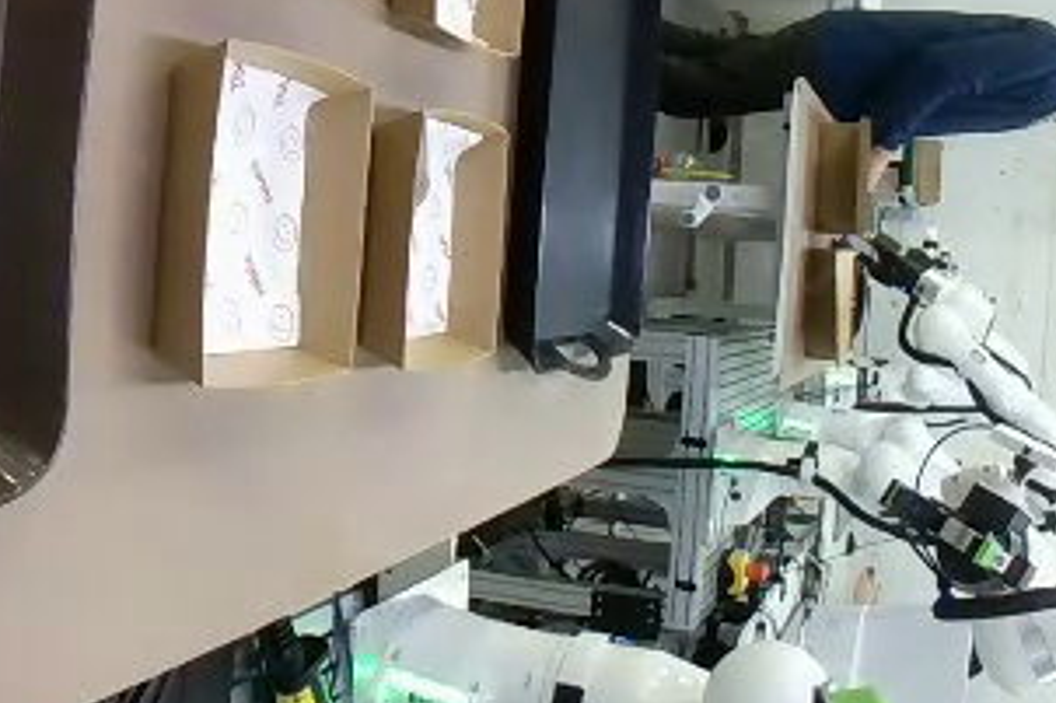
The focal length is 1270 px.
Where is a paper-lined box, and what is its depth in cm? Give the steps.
Position in the image: (264, 211)
Opposite edges: (252, 385), (274, 50)
Span in the image = sqrt((274 - 252)^2 + (385 - 50)^2) = 336 px
Actual span ≈ 15.7 cm
Distance from the camera = focal length * actual span / span in the image = 1270 * 15.7 / 336 = 59.3 cm
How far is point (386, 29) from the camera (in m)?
0.71
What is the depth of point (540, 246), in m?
0.89
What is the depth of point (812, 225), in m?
2.52
